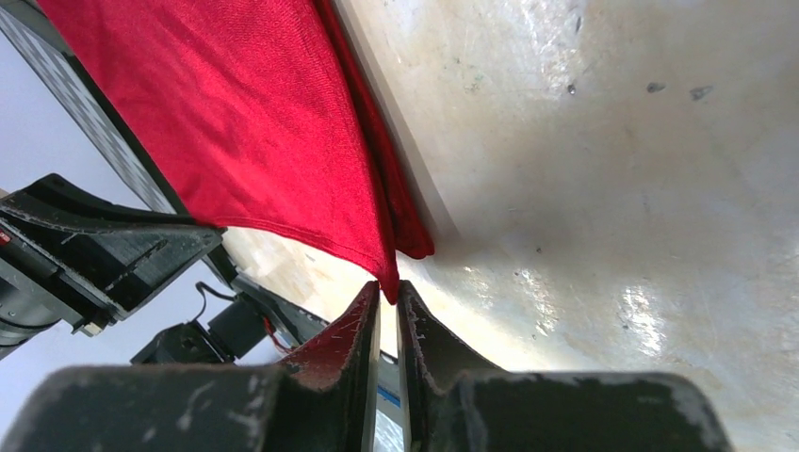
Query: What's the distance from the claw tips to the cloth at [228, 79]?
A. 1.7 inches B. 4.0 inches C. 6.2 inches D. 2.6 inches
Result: B. 4.0 inches
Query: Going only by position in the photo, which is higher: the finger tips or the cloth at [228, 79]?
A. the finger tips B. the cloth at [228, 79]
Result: B. the cloth at [228, 79]
